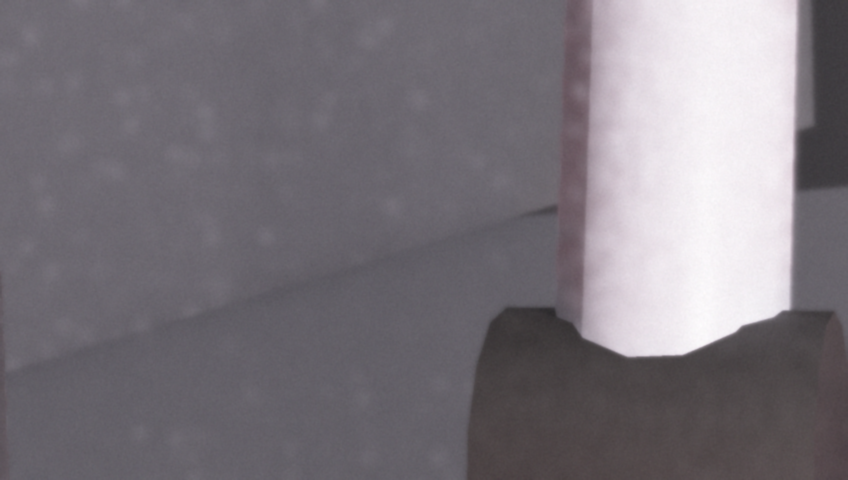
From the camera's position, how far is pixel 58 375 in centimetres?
418.1

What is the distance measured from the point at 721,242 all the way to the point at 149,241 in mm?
3833

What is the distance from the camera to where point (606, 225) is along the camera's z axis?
66.9 centimetres

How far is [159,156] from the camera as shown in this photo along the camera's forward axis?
4.461 metres

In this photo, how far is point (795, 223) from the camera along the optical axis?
199.98 inches

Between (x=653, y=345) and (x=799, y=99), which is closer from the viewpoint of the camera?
(x=653, y=345)

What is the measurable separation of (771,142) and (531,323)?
0.077m

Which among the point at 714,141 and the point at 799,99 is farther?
the point at 799,99

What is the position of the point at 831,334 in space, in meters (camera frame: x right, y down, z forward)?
(0.103, 0.024, 0.668)

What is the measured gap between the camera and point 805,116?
617.8 cm

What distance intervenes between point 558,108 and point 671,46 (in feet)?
15.486

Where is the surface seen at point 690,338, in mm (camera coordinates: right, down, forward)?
(66, 24, 659)

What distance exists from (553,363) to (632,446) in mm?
31

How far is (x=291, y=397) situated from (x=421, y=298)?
667mm

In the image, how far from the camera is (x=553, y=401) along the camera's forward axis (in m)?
0.657

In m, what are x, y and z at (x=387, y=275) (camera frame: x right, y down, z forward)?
(-0.066, 0.064, 4.798)

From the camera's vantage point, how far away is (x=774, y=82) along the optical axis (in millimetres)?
677

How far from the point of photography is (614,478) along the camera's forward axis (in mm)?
649

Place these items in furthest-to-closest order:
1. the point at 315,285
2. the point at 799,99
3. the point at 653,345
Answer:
the point at 799,99
the point at 315,285
the point at 653,345

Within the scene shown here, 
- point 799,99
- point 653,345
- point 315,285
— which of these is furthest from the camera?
point 799,99

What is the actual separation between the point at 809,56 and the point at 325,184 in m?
1.762

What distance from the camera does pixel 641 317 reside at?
66.1 centimetres
